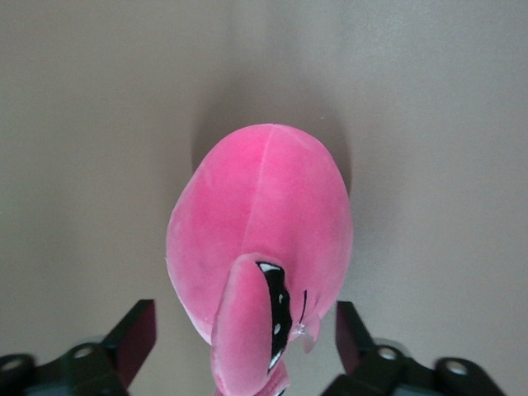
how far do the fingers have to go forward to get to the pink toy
16 mm more.
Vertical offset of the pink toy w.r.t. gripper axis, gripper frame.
Offset is 44 mm up.
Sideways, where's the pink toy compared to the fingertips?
Roughly 6 mm to the right for the pink toy.
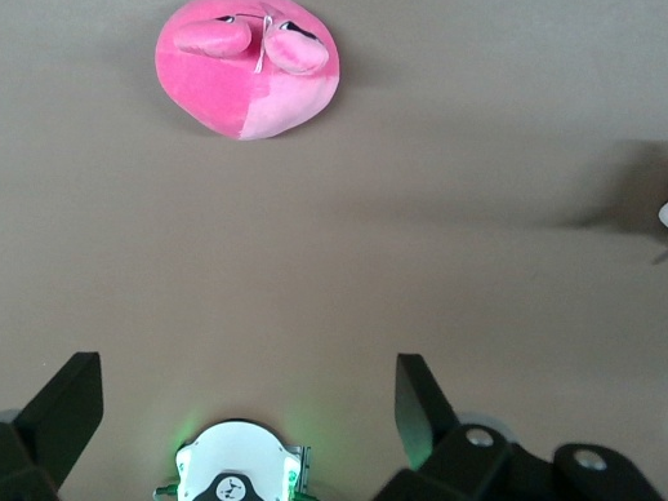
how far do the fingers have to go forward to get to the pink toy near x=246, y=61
281 mm more.
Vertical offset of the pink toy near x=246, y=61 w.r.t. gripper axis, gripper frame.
Offset is 154 mm up.
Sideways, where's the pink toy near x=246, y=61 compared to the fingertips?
Roughly 20 mm to the left for the pink toy near x=246, y=61.
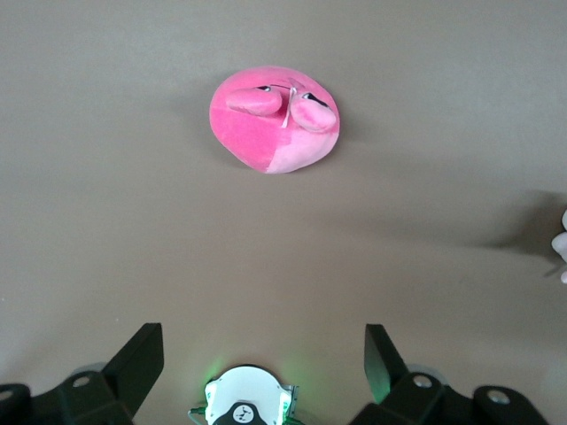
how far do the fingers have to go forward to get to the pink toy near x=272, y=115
259 mm more.
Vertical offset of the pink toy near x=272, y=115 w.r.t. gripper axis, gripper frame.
Offset is 160 mm up.
